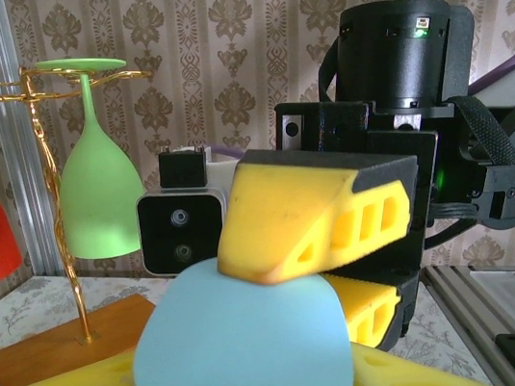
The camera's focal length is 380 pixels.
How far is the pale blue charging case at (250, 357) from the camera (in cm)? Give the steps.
Real size ≈ 3.9 cm
Endpoints: (135, 357), (351, 357)
Size in pixels = 351 − 135 = 216 px
Depth = focal length × real size ÷ size in pixels = 380 × 3.9 ÷ 216 = 6.9 cm
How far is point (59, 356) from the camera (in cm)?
45.3
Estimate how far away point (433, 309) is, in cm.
53.6
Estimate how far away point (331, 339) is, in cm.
7.2
